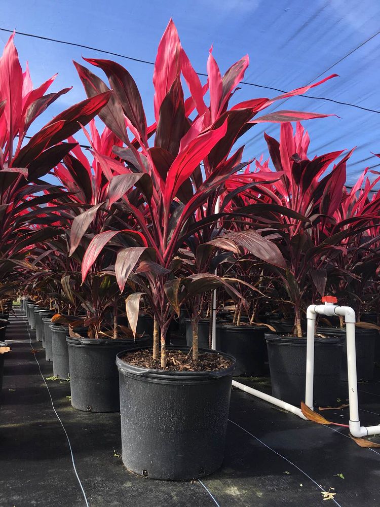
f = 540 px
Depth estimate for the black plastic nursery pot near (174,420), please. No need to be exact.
The depth is 1.5 m.
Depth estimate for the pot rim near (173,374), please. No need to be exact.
Depth: 1.5 m.
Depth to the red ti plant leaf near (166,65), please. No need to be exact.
1.5 m.
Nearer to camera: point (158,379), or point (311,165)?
Pretty sure it's point (158,379).
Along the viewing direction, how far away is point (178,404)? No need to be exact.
1.5 m or so.
